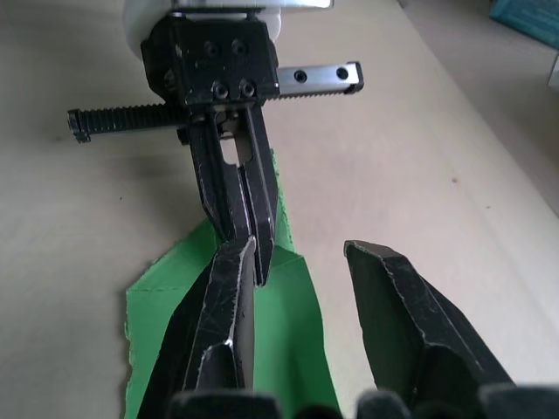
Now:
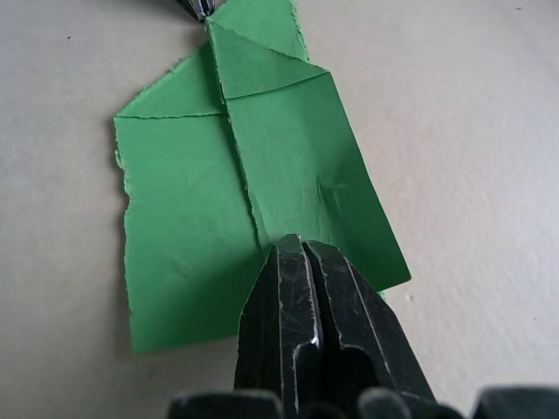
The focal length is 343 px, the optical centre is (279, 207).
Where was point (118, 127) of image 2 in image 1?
[129, 300]
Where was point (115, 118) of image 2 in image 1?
[127, 291]
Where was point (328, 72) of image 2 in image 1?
[302, 258]
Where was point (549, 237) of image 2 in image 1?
out of view
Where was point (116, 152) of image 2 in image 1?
[125, 324]
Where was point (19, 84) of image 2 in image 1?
[57, 256]
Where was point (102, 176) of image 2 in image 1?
[108, 344]
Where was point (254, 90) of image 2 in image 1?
hidden
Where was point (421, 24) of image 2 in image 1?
[382, 214]
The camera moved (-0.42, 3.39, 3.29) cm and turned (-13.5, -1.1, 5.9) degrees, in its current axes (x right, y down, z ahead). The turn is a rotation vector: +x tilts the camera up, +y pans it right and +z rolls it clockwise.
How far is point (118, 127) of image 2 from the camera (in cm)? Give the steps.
In image 1: (129, 300)
Lens distortion: small
With the camera's turn undone = (129, 300) rotated by (13.5, 1.1, -5.9) degrees = (148, 230)
Shift in y = 230 - 127 = 103 px
Pixels from centre = 230 - 207 = 23 px
Depth = (focal length * move down - pixels from centre * move ahead) / shift = (343 * 3.39 - 23 * 3.29) / 103 = (1162.77 - 75.67) / 103 = 1087.1 / 103 = 10.6 cm
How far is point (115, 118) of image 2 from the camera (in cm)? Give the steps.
In image 1: (127, 291)
Lens distortion: small
With the camera's turn undone = (127, 291) rotated by (13.5, 1.1, -5.9) degrees = (145, 222)
Shift in y = 222 - 118 = 104 px
Pixels from centre = 222 - 207 = 15 px
Depth = (focal length * move down - pixels from centre * move ahead) / shift = (343 * 3.39 - 15 * 3.29) / 104 = (1162.77 - 49.35) / 104 = 1113.42 / 104 = 10.7 cm
